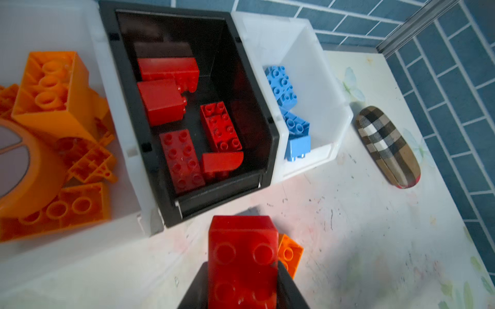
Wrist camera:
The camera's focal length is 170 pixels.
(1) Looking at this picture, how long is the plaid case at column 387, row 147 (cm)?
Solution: about 16.0 cm
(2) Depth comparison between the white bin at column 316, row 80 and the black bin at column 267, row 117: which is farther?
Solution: the white bin
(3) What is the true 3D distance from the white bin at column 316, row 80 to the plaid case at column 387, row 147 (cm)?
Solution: about 19.0 cm
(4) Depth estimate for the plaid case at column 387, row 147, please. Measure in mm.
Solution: about 310 mm
